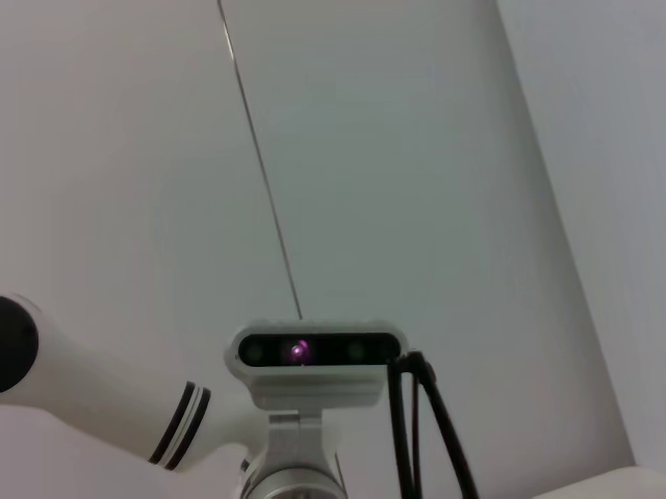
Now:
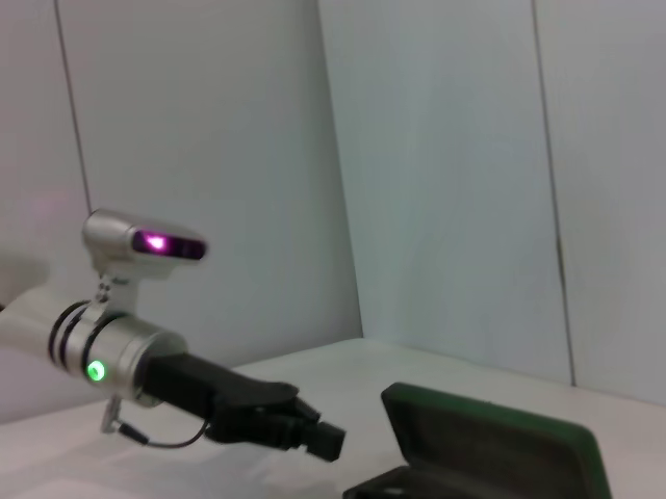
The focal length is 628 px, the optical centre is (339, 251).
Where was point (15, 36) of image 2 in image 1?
[232, 200]
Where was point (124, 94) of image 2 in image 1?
[336, 232]
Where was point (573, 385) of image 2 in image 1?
out of view
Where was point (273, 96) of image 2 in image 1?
[490, 199]
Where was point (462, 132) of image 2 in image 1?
out of view
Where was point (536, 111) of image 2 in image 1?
out of view
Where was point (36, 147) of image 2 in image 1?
[262, 301]
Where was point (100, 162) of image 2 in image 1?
[321, 305]
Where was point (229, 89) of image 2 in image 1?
[441, 204]
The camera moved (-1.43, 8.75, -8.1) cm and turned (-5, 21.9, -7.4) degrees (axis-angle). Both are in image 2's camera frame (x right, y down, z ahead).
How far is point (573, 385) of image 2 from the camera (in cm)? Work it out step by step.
Match in image 1: out of view, so can't triangulate
Estimated depth: about 62.8 cm
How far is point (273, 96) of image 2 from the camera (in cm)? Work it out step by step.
Match in image 1: (490, 199)
Lens distortion: small
Corrected for the turn = (490, 199) rotated by (5, -21.9, 7.4) degrees = (256, 149)
Disparity in y = 149 - 96 = 53 px
Pixels from centre = 149 - 251 = -102 px
Depth = (focal length * move down - pixels from centre * move ahead) / disparity = (628 * 8.75 - (-102) * (-8.1)) / 53 = (5495 - 826.2) / 53 = 4668.8 / 53 = 88.1 cm
